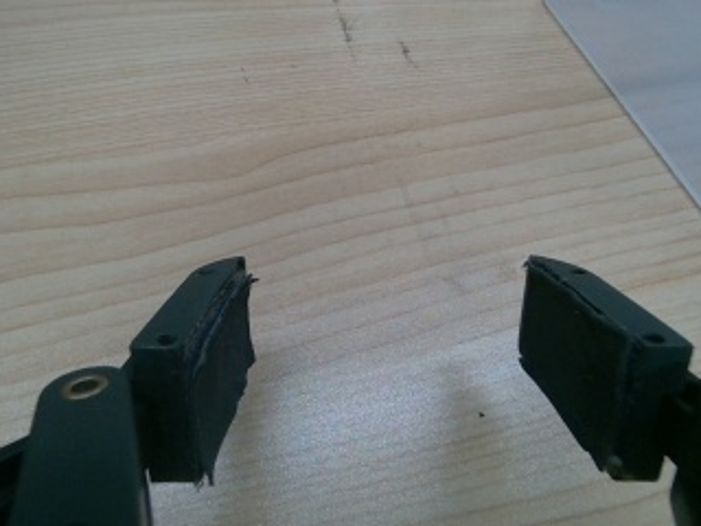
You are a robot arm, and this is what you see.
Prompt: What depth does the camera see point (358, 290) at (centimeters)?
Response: 15.0 centimeters

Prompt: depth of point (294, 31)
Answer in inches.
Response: 8.5 inches

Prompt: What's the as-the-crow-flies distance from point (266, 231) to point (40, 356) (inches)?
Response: 3.0 inches

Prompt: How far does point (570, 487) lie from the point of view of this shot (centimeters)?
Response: 12.5 centimeters

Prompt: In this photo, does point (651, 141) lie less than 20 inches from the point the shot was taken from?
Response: yes

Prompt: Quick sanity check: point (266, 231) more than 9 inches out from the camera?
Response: no

